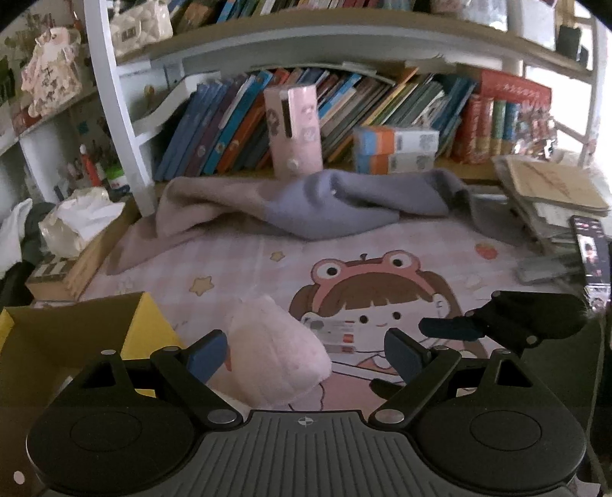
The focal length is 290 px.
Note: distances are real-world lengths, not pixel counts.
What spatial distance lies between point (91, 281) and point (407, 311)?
1.614 ft

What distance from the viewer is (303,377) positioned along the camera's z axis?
7.96 inches

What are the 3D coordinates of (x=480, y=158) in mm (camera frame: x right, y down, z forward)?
(378, -230, 506)

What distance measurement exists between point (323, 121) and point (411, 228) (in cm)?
24.8

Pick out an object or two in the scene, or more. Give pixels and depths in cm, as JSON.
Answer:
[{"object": "desk mat", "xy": [383, 264], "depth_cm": 36.1}, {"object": "yellow box", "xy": [77, 337], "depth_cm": 21.2}, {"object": "pink pouch", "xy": [275, 356], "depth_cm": 19.9}]

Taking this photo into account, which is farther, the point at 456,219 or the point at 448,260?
the point at 456,219

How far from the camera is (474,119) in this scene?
17.18 inches

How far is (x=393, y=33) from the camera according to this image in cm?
37.9

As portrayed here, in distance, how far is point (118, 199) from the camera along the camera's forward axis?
518 millimetres

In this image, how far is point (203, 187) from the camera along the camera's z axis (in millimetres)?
414

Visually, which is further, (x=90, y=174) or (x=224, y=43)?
(x=90, y=174)

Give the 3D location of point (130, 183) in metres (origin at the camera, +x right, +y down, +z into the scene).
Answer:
(-0.338, -0.154, 0.453)

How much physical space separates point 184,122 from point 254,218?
0.261 meters

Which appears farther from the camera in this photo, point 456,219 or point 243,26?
point 456,219

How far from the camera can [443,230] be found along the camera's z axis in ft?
1.327

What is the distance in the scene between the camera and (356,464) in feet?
0.147

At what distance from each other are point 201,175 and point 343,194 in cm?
31.3

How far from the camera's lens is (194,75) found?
0.417 metres
